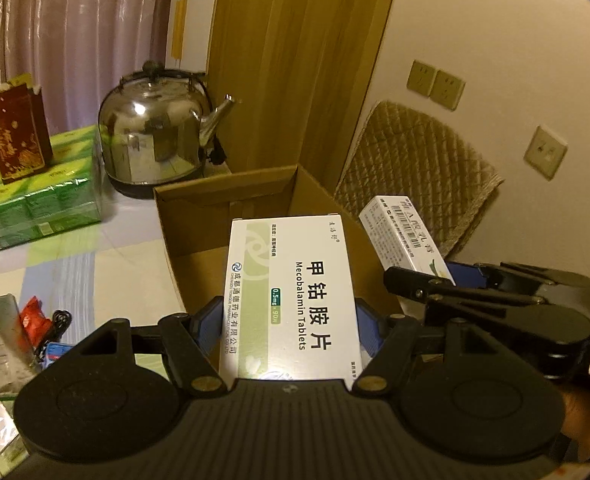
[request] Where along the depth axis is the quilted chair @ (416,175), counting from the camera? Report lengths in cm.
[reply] 65.1 centimeters
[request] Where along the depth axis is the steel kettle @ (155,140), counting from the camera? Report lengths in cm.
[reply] 43.9 centimeters
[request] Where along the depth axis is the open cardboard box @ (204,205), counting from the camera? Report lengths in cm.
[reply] 36.1 centimeters
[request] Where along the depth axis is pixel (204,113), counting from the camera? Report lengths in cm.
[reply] 46.3 centimeters
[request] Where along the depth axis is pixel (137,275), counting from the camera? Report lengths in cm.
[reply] 36.3 centimeters
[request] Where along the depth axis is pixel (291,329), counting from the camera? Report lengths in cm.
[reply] 12.6 centimeters
